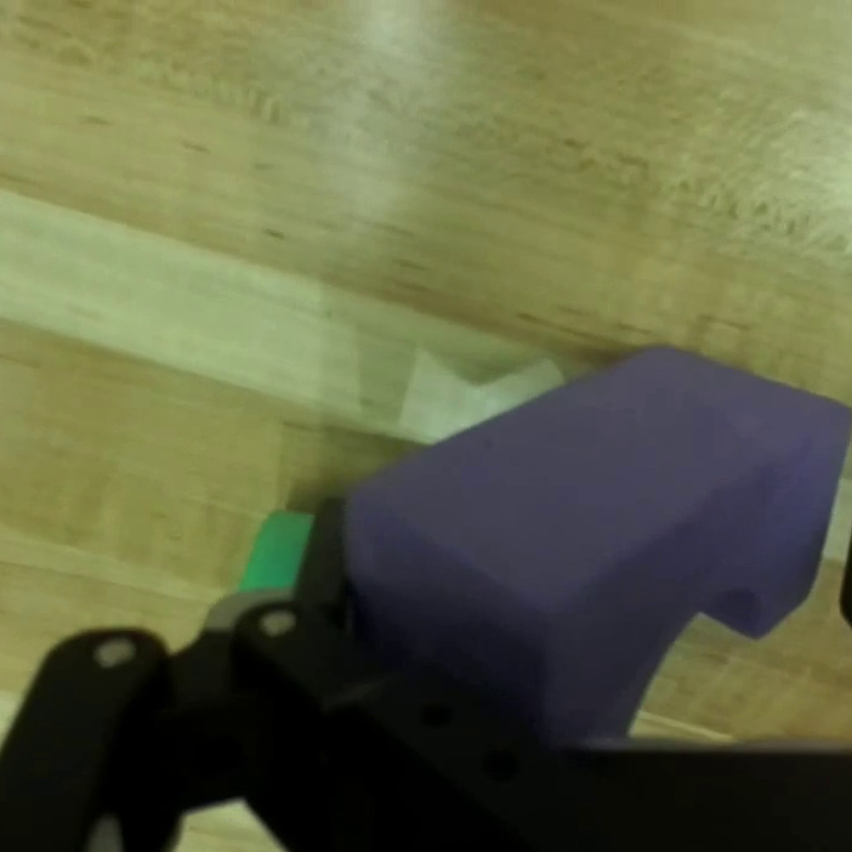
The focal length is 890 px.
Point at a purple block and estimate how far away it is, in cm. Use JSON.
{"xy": [612, 513], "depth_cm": 11.8}
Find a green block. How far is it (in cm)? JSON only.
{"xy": [277, 554], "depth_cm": 17.5}
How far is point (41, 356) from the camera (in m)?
0.181
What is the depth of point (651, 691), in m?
0.204
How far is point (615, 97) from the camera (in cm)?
14.6
